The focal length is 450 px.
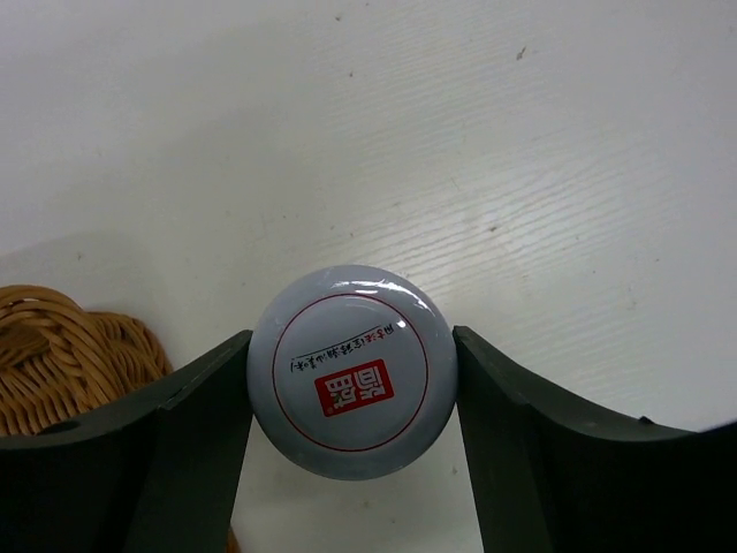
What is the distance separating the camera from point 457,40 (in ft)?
0.75

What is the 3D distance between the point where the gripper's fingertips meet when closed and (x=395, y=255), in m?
0.08

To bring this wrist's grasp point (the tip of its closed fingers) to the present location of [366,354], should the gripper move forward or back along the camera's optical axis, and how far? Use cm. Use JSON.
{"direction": "back", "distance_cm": 2.8}

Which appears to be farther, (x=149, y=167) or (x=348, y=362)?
(x=149, y=167)

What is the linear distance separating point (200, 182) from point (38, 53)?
12.5 centimetres

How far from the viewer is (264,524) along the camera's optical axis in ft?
0.72

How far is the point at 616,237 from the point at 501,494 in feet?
0.54

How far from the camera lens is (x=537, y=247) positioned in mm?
218

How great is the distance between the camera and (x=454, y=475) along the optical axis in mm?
214

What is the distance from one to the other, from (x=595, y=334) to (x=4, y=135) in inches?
13.01

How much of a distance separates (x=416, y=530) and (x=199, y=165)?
0.697 ft

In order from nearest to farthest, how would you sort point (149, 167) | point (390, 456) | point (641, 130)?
point (390, 456)
point (641, 130)
point (149, 167)

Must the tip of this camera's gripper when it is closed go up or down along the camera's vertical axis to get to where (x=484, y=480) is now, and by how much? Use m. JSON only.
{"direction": "down", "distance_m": 0.028}

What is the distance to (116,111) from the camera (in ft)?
0.80

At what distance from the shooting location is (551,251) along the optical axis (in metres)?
0.22

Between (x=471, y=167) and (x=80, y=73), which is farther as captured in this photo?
(x=80, y=73)

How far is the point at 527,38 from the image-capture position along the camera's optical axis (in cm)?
22.5

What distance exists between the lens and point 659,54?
0.22m

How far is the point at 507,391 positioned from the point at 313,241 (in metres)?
0.15

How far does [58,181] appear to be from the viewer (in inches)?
9.62

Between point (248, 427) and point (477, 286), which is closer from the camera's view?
point (248, 427)

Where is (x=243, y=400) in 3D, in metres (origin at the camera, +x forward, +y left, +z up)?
(0.126, 0.035, -0.033)

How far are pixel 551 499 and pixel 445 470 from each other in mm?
159

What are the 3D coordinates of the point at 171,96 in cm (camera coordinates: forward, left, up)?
(24.2, 10.7, 9.9)

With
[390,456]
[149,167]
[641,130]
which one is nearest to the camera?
[390,456]

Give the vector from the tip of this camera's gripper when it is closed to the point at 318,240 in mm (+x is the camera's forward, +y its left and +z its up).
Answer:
(79, 21, 39)

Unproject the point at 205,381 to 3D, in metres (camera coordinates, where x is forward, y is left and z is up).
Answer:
(0.099, 0.036, -0.022)
